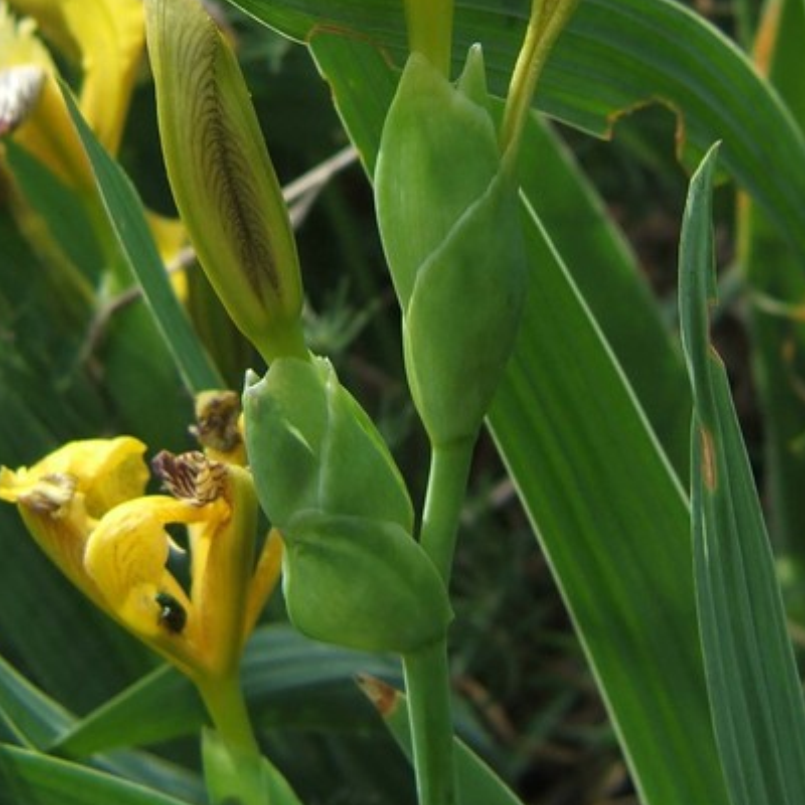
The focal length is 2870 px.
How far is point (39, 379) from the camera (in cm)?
47.6
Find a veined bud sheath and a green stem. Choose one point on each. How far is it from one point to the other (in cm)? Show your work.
Veined bud sheath: pixel (220, 166), depth ≈ 33.6 cm
Green stem: pixel (445, 504), depth ≈ 32.8 cm
Difference in the image plane ≈ 4.7 cm
Depth difference = 33.6 − 32.8 = 0.8 cm
Total distance = √(difference in the image plane² + depth difference²) = √(4.7² + 0.8²) = 4.8 cm
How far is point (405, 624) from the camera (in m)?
0.32
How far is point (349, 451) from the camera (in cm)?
32.5
